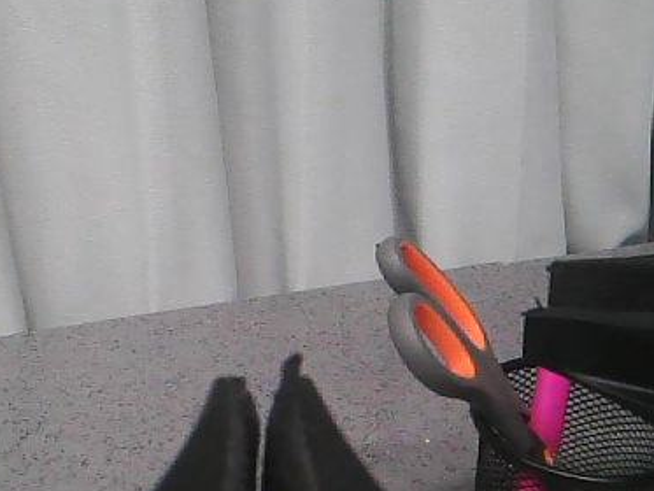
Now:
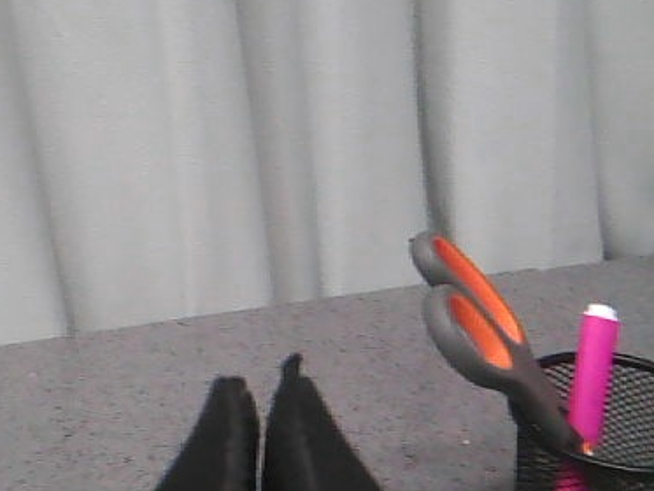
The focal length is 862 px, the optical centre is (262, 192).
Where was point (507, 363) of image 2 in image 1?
[471, 372]
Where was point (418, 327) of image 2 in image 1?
[381, 323]
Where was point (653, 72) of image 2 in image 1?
[618, 66]
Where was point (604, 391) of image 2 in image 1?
[565, 399]
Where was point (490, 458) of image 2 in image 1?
[450, 457]
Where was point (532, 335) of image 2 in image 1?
[495, 333]
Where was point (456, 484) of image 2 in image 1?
[417, 486]
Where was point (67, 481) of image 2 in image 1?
[21, 486]
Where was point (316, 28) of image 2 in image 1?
[280, 20]
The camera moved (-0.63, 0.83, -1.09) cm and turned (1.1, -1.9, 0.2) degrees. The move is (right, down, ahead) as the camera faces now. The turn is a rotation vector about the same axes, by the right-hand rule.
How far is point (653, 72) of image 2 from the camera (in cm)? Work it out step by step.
Same point in image 1: (618, 66)
Lens distortion: small
Without the rotation = (618, 66) rotated by (-1.1, 1.9, -0.2) degrees = (651, 80)
Disparity in y = 80 - 72 = 8 px, too small to triangulate
Estimated depth ≈ 72.2 cm
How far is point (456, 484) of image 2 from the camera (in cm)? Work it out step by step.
Same point in image 1: (417, 486)
Lens distortion: small
Without the rotation = (417, 486) rotated by (-1.1, 1.9, -0.2) degrees = (449, 506)
Disparity in y = 506 - 484 = 22 px
Pixels from centre = 506 - 192 = 314 px
Depth = (focal length · move down - pixels from centre · move ahead) / disparity = (862 · 0.83 - 314 · (-1.09)) / 22 = (715.46 - (-342.26)) / 22 = 1057.72 / 22 = 48.1 cm
